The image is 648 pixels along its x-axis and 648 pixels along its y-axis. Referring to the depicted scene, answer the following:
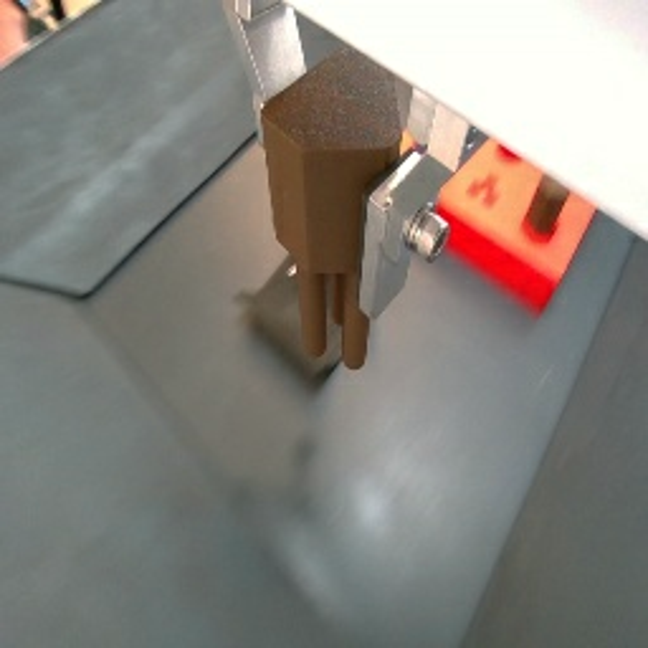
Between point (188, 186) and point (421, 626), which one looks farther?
point (188, 186)

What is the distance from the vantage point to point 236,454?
40.4cm

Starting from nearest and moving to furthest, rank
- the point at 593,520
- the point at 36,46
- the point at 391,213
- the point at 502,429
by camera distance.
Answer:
1. the point at 391,213
2. the point at 593,520
3. the point at 502,429
4. the point at 36,46

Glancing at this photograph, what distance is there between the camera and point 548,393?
410 mm

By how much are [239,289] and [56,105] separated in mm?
282

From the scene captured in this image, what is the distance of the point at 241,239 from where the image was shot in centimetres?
52.3

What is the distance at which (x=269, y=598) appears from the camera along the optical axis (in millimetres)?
318

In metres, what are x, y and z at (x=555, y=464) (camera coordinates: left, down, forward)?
(-0.221, 0.098, 0.362)

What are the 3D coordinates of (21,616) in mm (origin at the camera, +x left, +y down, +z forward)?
(177, 132, 235)

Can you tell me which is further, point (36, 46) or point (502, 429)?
point (36, 46)

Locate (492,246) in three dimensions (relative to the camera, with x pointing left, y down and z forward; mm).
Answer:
(-198, -65, 443)

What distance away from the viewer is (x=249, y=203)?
0.55 m

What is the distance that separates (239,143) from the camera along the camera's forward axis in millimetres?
592

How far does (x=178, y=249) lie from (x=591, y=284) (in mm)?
512

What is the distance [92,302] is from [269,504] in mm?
304

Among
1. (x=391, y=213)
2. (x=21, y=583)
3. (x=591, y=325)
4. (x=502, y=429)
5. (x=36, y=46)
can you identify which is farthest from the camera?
(x=36, y=46)

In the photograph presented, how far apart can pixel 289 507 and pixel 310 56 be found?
53.8 cm

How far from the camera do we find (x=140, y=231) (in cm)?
52.7

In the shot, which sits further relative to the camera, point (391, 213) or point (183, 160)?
point (183, 160)

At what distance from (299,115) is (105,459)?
0.31m

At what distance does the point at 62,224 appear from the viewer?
0.48 m

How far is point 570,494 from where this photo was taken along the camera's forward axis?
1.095 ft

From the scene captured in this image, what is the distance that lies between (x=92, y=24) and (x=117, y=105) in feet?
0.26
